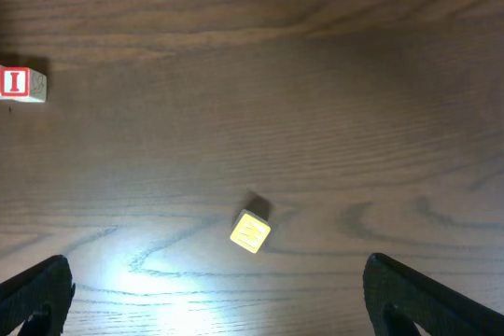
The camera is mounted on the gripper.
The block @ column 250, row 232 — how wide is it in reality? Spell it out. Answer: three centimetres
